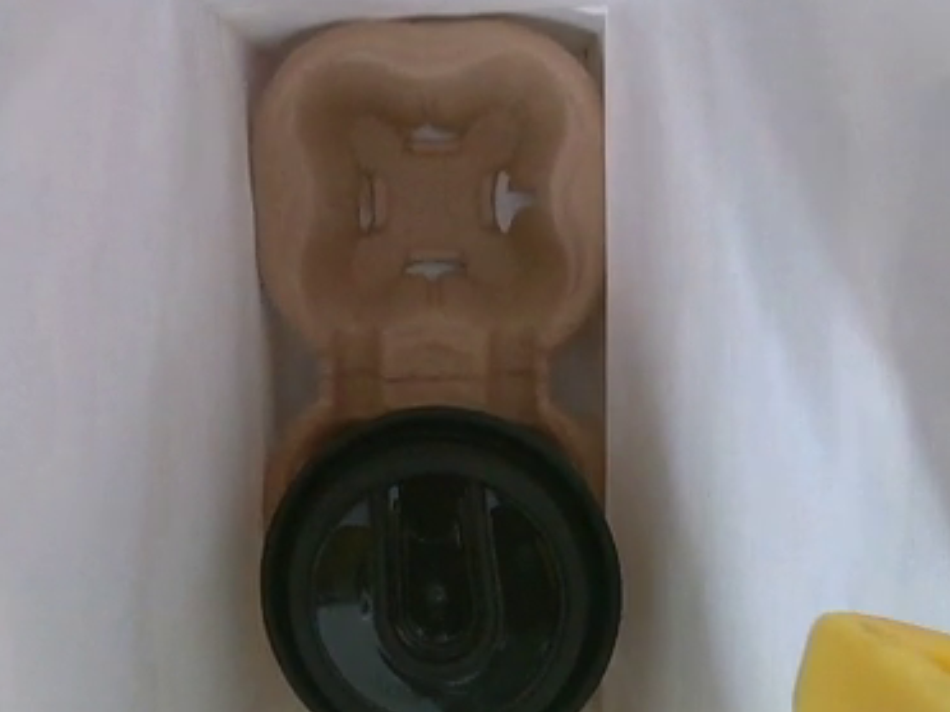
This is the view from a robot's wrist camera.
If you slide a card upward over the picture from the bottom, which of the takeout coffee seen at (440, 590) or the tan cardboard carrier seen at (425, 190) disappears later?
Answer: The tan cardboard carrier
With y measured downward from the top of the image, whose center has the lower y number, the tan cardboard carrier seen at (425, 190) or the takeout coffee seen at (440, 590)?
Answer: The tan cardboard carrier
